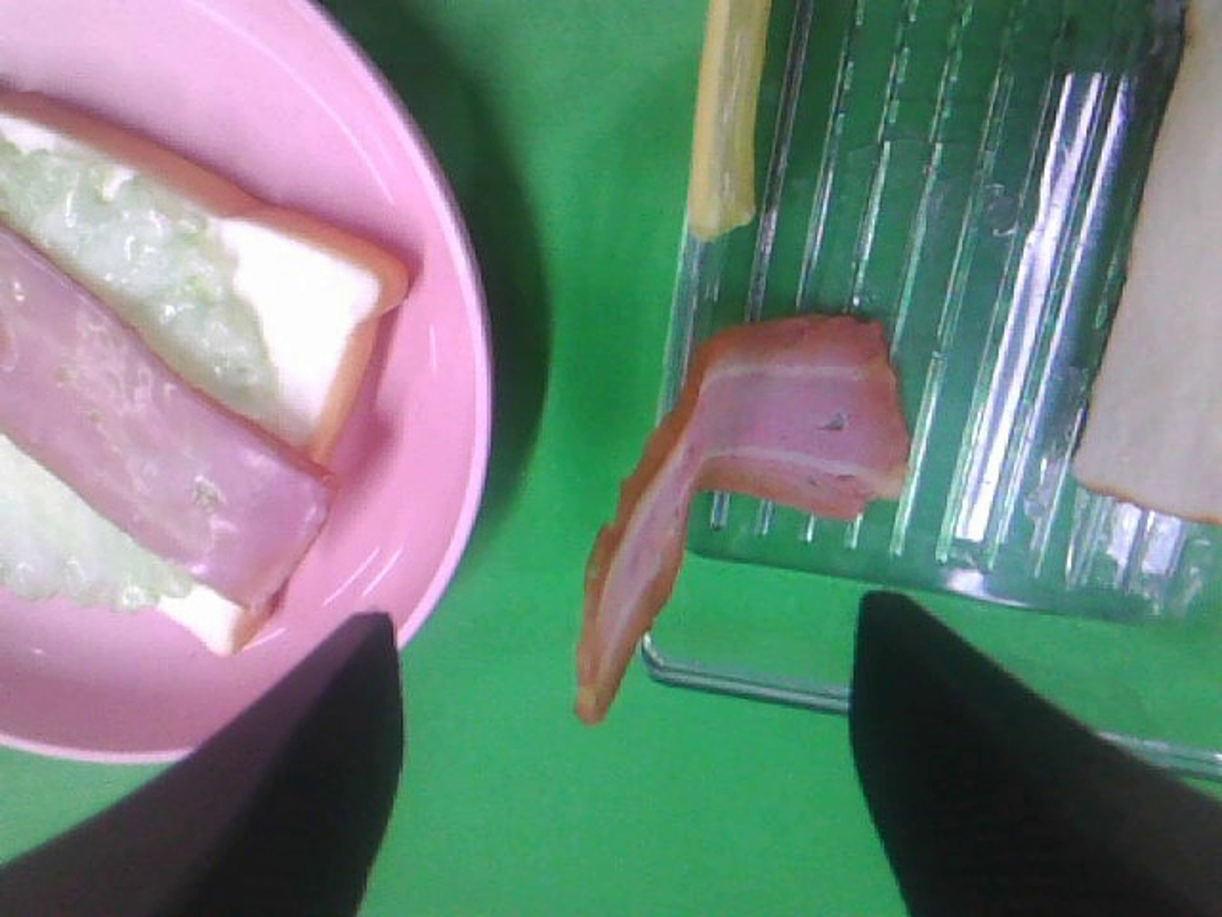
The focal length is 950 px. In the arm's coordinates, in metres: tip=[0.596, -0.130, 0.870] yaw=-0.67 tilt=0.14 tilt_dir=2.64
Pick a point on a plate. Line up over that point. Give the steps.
Plate: at (256, 90)
Where the gripper would land: (641, 519)
Gap right in the picture ≈ -0.098 m
Gap up in the picture ≈ 0.060 m
Picture right, in the arm's axes = (cos(yaw), sin(yaw)) = (cos(-0.67), sin(-0.67)) = (0.784, -0.621)
Picture up, in the arm's axes = (-sin(yaw), cos(yaw)) = (0.621, 0.784)
Move = gap right × picture right + gap up × picture up = -0.098 × (0.784, -0.621) + 0.060 × (0.621, 0.784) = (-0.040, 0.108) m
New position = tip + move = (0.596, -0.130) + (-0.040, 0.108) = (0.556, -0.022) m
Distance to move = √((-0.040)² + 0.108²) = 0.115 m
Lined up to begin with (within 0.02 m)? 0.115 ≥ 0.02, so no
